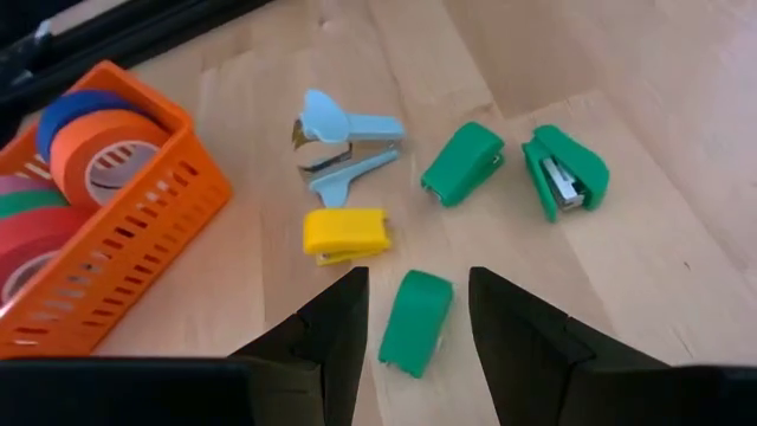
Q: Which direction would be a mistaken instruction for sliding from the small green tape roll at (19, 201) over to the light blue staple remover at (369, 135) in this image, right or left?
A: left
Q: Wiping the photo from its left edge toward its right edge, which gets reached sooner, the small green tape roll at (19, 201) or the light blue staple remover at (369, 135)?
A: the small green tape roll
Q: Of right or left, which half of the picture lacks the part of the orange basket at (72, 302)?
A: right
